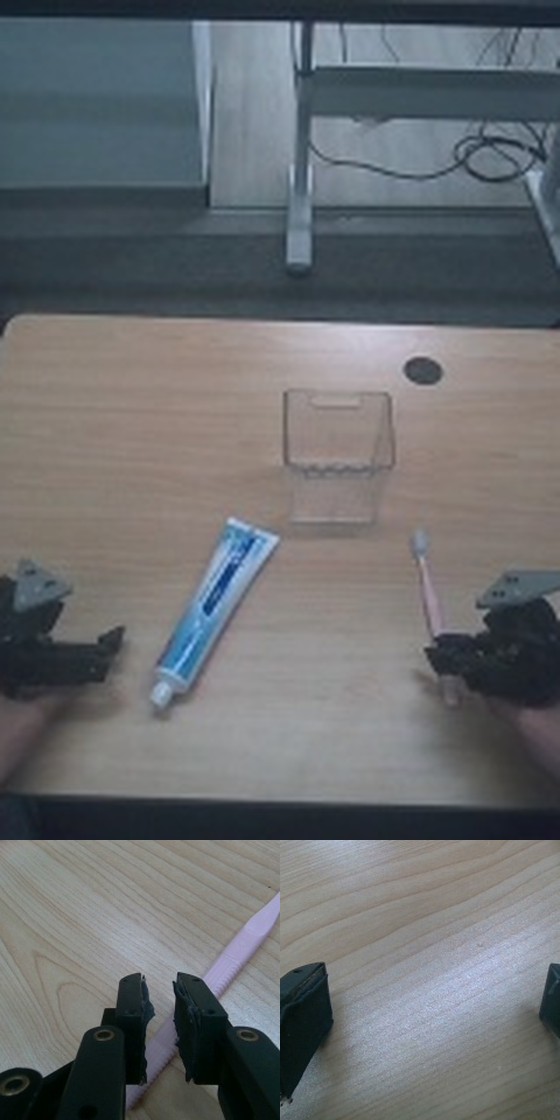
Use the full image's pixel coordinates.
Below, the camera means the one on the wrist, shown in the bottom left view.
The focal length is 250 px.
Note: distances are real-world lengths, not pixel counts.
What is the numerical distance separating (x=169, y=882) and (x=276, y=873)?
6.2 centimetres

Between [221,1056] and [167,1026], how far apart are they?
0.031 metres

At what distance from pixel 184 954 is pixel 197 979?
0.045 m

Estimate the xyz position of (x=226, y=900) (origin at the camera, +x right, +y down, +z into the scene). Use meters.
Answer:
(0.050, -0.046, 0.145)

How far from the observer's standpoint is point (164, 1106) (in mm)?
111

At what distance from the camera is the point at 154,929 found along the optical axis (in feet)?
0.481

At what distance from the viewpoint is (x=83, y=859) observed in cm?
18.2

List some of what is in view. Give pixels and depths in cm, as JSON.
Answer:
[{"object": "toothbrush", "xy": [245, 938], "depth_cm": 13.3}]

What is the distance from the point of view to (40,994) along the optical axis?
14.4cm

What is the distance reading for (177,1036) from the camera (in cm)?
9.8

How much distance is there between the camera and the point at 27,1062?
0.425 feet

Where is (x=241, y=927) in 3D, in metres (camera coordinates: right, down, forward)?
(0.055, -0.029, 0.137)

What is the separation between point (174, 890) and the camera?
0.508ft

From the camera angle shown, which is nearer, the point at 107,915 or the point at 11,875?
the point at 107,915

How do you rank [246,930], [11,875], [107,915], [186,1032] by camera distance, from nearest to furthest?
[186,1032]
[246,930]
[107,915]
[11,875]

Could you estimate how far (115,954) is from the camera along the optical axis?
145 millimetres

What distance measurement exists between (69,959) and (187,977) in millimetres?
82

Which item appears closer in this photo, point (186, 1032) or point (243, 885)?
point (186, 1032)
